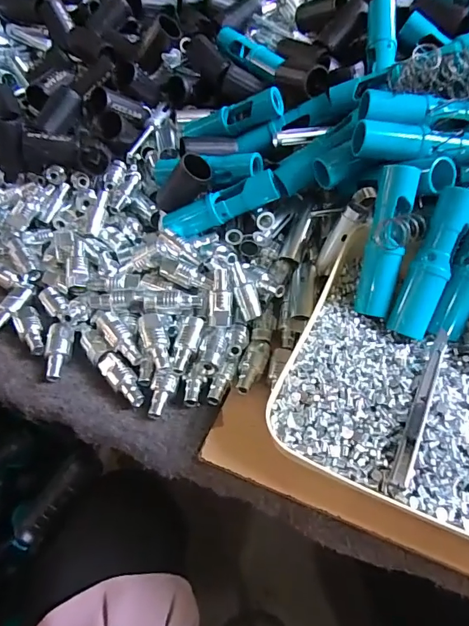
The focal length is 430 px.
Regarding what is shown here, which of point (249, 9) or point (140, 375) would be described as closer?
point (140, 375)

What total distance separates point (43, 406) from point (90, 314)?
8.9 centimetres

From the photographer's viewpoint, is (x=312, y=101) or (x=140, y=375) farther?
(x=312, y=101)

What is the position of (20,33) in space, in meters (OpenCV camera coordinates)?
(-0.300, -0.392, 0.610)

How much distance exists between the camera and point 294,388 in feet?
1.051

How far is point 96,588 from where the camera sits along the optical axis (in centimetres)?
39.3

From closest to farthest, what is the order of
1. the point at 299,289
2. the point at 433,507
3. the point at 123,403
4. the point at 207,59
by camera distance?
the point at 433,507 < the point at 123,403 < the point at 299,289 < the point at 207,59

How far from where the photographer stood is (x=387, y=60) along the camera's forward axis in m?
0.461

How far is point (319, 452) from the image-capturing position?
292mm

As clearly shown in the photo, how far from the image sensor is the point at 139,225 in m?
0.469

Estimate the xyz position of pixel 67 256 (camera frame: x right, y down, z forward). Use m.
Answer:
(-0.166, -0.057, 0.433)

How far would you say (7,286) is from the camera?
43.4cm

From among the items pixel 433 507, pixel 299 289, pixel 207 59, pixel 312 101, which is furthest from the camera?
pixel 207 59

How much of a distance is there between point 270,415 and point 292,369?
1.53 inches

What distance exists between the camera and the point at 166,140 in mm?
517

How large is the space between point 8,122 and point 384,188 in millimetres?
407

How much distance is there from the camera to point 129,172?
0.498 meters

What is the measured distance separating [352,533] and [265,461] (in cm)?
7.8

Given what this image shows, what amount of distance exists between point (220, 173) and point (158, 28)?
225 millimetres

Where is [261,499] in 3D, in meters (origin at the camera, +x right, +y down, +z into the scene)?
(0.020, 0.141, 0.328)

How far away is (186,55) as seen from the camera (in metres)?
0.578

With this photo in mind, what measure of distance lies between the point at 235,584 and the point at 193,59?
2.760 feet

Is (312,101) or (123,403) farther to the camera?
(312,101)
